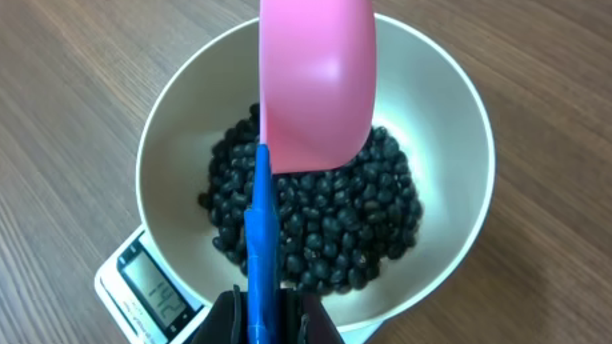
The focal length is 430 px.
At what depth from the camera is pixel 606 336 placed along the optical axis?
25.3 centimetres

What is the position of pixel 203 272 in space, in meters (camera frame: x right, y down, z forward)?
(-0.051, 0.049, 0.210)

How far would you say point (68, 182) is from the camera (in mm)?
332

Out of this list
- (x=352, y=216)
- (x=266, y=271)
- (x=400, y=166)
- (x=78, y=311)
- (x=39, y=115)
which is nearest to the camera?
(x=266, y=271)

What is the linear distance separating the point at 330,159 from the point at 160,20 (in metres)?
0.317

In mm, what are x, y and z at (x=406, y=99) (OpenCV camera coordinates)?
(56, -41, 248)

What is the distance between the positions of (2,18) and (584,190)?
0.534 m

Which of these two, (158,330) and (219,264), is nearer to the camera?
(219,264)

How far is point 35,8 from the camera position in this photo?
414mm

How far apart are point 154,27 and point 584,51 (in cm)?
34.7

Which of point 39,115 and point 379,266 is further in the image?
point 39,115

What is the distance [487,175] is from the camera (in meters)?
0.188

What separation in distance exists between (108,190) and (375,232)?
21.0 centimetres

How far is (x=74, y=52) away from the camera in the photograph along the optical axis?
0.384 meters

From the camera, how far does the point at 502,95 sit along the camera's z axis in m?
0.314

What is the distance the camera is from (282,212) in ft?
0.771

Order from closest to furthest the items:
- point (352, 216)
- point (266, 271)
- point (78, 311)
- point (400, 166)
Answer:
1. point (266, 271)
2. point (352, 216)
3. point (400, 166)
4. point (78, 311)

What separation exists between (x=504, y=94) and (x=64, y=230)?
33.9cm

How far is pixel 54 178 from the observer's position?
33.6cm

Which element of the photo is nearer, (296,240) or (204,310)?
(296,240)

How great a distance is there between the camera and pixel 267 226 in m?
0.088

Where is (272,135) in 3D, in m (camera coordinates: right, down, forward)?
(-0.010, -0.011, 0.127)

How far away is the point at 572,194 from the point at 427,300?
4.49 inches
